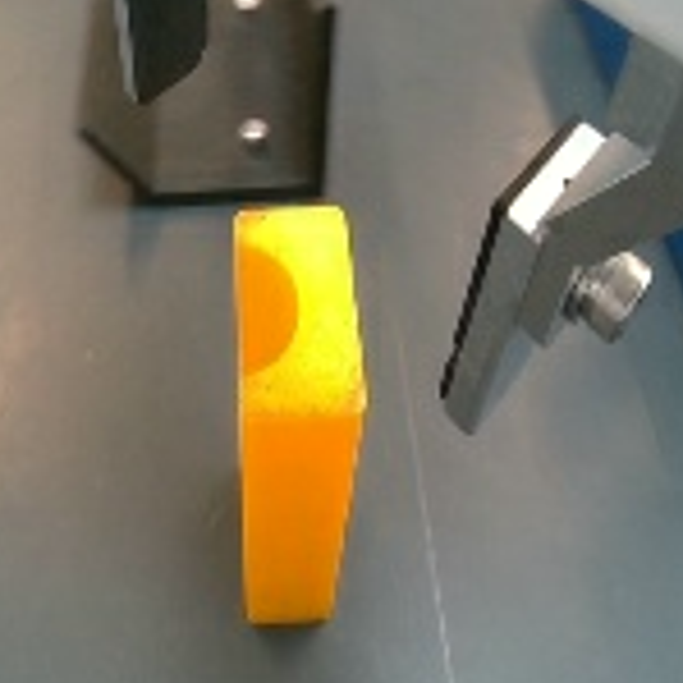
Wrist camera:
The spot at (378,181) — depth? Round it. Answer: 0.34 m
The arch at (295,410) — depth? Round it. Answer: 0.16 m
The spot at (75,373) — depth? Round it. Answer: 0.28 m
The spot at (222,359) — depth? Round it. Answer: 0.29 m
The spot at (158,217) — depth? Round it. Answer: 0.32 m
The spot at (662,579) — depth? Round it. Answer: 0.26 m
